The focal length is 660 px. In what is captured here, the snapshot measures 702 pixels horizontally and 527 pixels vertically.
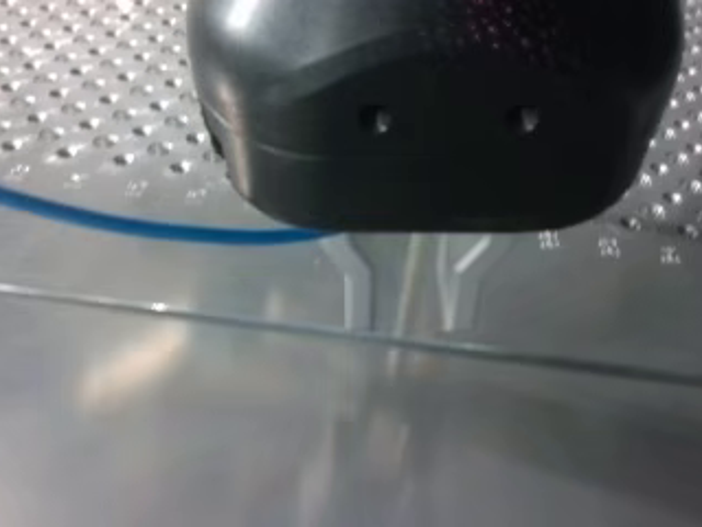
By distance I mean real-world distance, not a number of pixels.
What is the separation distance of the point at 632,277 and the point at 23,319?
180 millimetres

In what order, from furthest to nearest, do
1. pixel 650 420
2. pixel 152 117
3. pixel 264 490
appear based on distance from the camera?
pixel 152 117, pixel 650 420, pixel 264 490

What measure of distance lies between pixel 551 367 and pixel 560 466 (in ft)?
0.10

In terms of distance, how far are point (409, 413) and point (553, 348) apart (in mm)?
50

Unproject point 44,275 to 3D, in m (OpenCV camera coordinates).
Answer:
(-0.087, 0.003, 0.191)

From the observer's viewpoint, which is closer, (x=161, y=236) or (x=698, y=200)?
(x=161, y=236)

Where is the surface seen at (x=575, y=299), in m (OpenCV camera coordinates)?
(0.068, 0.011, 0.202)

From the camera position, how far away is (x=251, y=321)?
0.18 metres

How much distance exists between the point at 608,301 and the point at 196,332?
12.3 centimetres

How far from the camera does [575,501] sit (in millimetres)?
149

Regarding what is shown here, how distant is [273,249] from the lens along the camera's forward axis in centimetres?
20.8

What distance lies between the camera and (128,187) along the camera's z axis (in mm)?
226

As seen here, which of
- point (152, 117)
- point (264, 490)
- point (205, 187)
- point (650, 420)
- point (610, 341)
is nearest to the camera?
point (264, 490)

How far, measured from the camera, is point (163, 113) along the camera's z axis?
0.27 metres

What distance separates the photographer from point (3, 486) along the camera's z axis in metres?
0.14

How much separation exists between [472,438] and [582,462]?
0.03 m

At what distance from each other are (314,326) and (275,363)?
0.057ft

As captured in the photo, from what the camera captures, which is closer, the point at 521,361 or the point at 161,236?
the point at 521,361

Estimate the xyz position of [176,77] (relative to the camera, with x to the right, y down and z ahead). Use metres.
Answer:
(-0.074, -0.079, 0.288)

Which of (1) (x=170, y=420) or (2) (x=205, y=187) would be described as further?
(2) (x=205, y=187)

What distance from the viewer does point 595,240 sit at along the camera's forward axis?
0.23 metres

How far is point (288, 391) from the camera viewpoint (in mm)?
166

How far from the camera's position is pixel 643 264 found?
0.714ft
